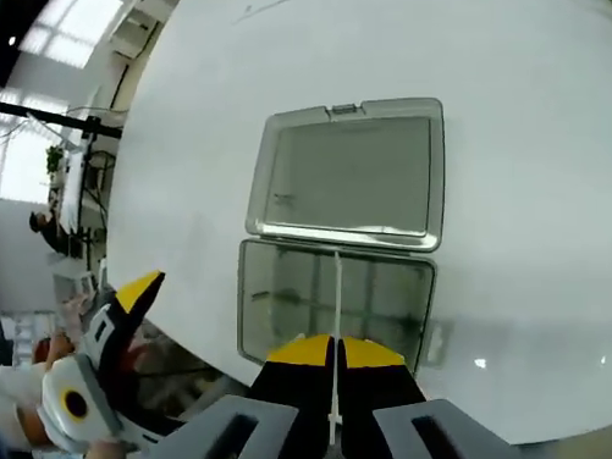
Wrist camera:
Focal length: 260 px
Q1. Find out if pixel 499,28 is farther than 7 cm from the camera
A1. Yes.

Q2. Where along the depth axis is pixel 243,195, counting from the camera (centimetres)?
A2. About 28.9 cm.

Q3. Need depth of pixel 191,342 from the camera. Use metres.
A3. About 0.343 m.

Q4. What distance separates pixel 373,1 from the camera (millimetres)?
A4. About 215 mm.

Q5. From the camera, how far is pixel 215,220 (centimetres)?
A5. About 31.3 cm.

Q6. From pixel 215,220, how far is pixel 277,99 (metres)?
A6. About 0.165 m.

